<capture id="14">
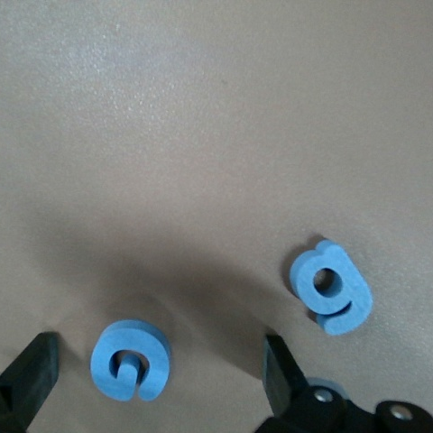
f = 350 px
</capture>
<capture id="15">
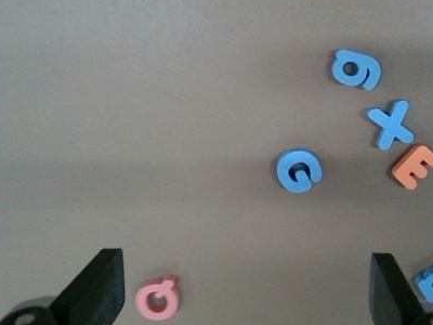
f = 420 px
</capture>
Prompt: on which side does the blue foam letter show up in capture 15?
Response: right

